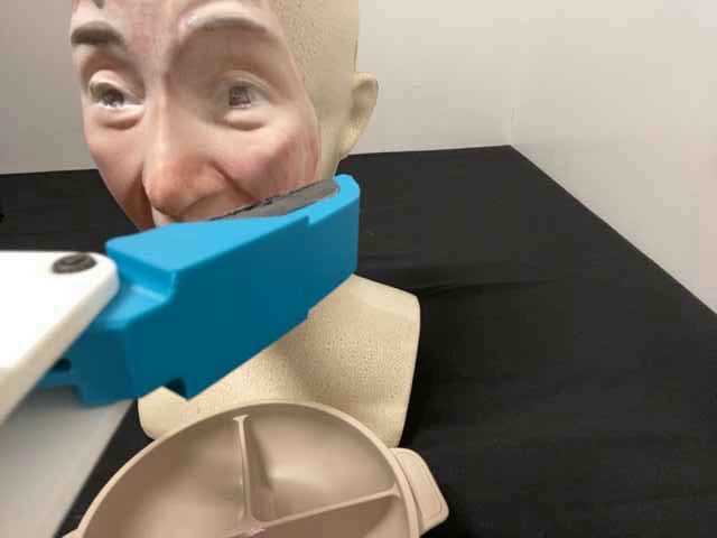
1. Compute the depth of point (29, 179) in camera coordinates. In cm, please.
95.8
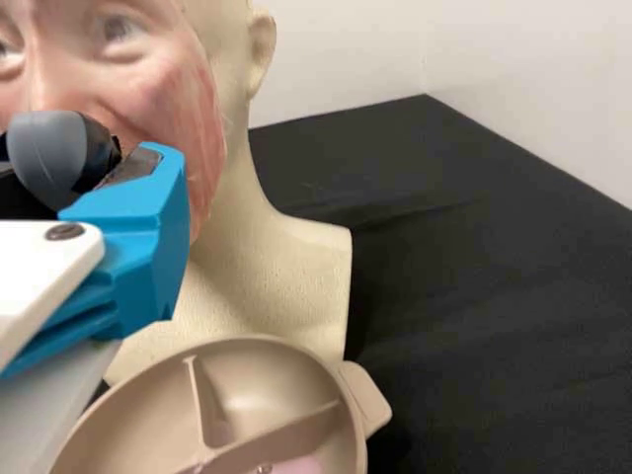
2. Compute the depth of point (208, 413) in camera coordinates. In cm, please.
28.3
